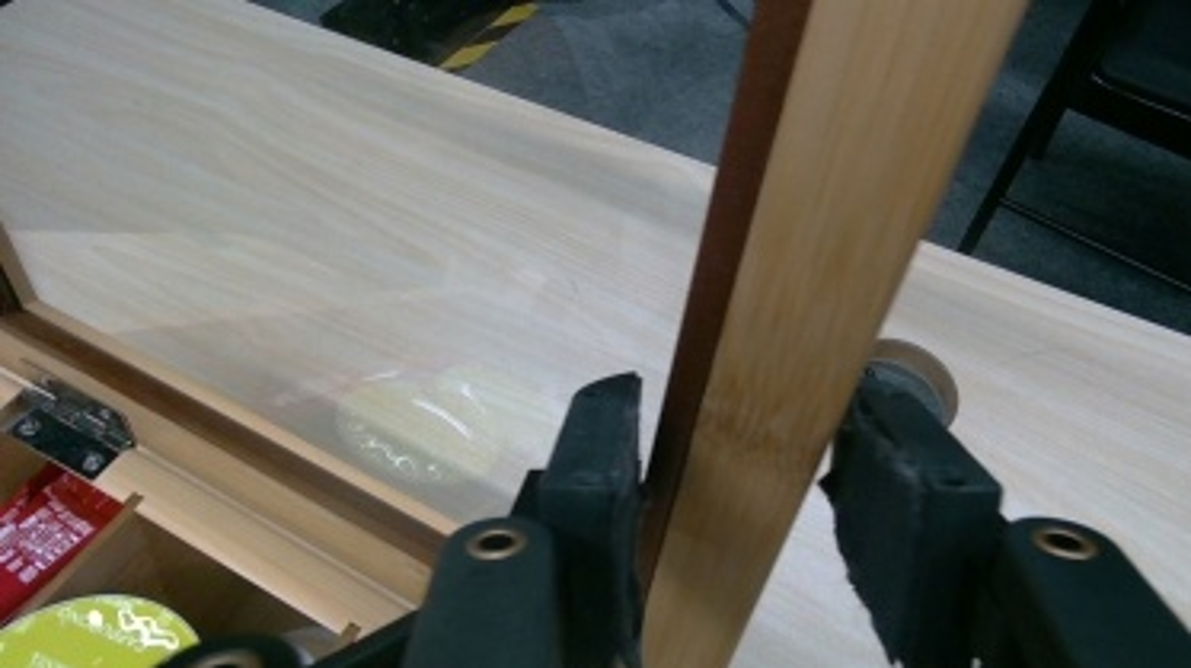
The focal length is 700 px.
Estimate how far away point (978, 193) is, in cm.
123.6
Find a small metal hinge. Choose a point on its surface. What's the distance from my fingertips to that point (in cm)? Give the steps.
Where the fingertips would meet: at (730, 423), depth: about 11.2 cm
Small metal hinge: at (62, 423), depth: about 18.6 cm
Forward = object depth - fingertip depth = 18.6 - 11.2 = 7.4 cm
Right of the fingertips: about -17.5 cm
Down from the fingertips: about 0.4 cm
Distance = sqrt(forward^2 + right^2 + down^2) = sqrt(7.4^2 + (-17.5)^2 + 0.4^2) = 19.0 cm
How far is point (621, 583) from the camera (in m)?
0.075
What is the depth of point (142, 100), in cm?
36.6
